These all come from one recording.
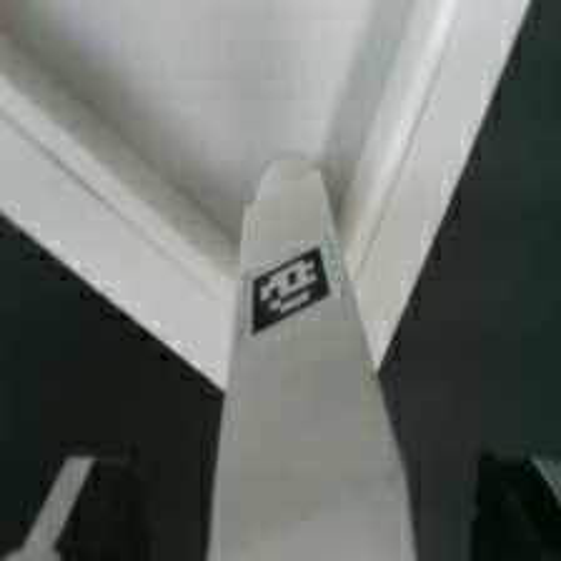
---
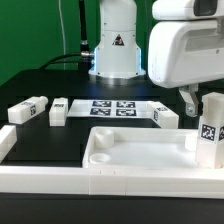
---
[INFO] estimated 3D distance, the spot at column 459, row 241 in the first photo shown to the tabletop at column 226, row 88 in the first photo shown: 4.6 inches
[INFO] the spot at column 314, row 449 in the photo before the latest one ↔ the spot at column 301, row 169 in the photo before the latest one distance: 4.4 inches
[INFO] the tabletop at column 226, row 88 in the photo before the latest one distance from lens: 6.8 inches
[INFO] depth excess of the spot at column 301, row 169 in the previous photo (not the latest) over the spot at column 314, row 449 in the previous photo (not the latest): 4.1 inches
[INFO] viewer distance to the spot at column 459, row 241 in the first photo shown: 7.5 inches
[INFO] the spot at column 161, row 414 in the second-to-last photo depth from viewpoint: 8.1 inches
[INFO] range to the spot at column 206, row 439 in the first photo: 8.2 inches
